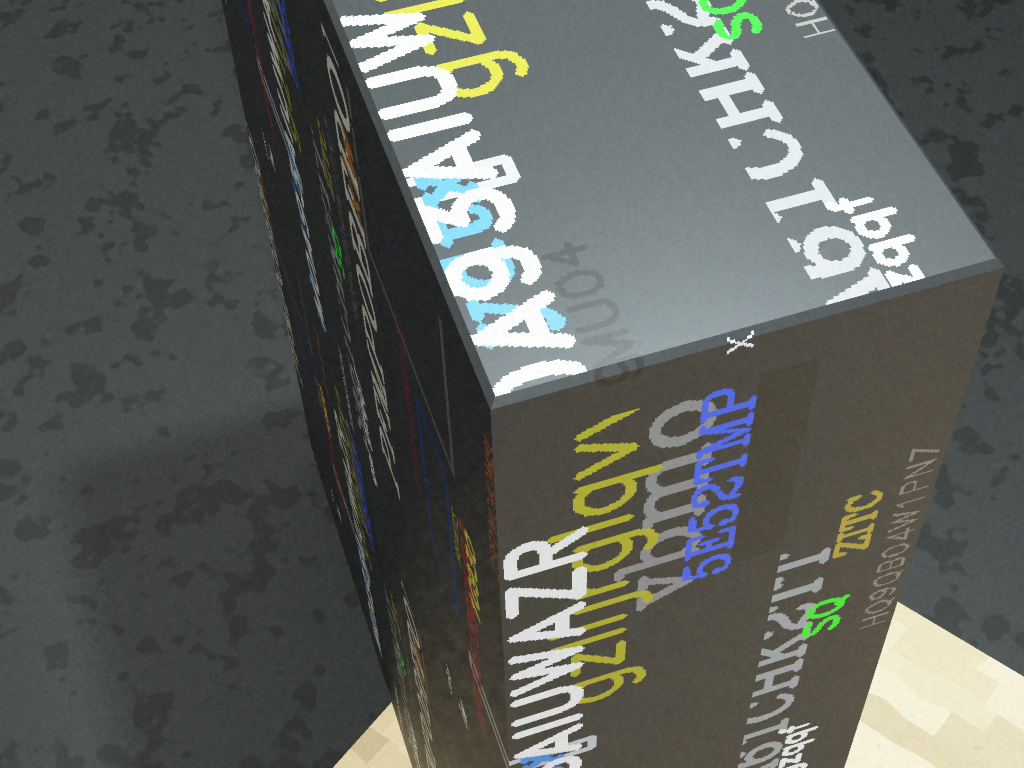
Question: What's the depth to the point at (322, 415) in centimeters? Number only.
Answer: 40.1

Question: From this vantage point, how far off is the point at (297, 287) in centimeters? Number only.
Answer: 36.7

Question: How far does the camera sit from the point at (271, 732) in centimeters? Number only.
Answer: 43.7

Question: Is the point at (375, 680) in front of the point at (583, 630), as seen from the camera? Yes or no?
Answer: no

